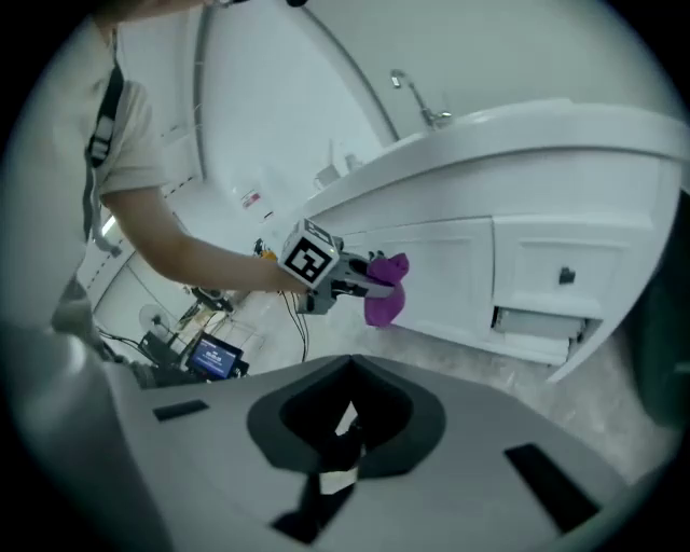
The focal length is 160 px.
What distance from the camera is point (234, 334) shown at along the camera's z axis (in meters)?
1.92

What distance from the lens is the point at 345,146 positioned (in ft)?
1.97

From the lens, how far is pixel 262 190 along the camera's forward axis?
134.1cm

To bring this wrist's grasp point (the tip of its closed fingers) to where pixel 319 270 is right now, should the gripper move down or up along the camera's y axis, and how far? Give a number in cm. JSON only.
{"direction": "up", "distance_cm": 6.1}

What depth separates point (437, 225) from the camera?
0.918 ft

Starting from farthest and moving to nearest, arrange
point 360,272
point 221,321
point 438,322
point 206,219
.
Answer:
point 206,219 > point 221,321 > point 438,322 > point 360,272

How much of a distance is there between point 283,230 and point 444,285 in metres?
1.49

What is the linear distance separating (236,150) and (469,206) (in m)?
2.10

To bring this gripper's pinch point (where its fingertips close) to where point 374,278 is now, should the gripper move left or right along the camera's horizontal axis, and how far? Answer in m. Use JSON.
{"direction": "right", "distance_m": 0.050}

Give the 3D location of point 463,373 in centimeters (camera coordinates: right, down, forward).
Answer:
(47.8, 40.9, 54.1)

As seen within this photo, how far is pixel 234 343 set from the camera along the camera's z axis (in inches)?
69.15

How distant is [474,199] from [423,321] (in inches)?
19.31

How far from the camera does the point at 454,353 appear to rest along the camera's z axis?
0.62 m

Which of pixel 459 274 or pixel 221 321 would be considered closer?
pixel 459 274

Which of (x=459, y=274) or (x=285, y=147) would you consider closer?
(x=459, y=274)

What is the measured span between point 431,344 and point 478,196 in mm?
721

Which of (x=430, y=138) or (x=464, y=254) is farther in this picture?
(x=464, y=254)

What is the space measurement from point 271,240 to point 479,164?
162.3 centimetres

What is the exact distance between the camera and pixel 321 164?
907 mm

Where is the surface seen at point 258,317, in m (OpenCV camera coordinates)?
(-1.189, 0.544, 1.944)

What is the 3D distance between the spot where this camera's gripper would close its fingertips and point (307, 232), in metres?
0.15

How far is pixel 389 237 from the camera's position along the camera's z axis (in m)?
0.38

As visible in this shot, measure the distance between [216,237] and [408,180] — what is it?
13.729ft

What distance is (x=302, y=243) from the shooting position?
20.5cm

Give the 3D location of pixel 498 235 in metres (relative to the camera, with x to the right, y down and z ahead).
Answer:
(0.247, -0.067, 0.209)

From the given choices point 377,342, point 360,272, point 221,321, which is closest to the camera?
point 360,272

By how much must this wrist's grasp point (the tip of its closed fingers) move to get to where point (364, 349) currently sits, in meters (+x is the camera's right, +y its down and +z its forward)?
(0.100, 0.375, 0.788)
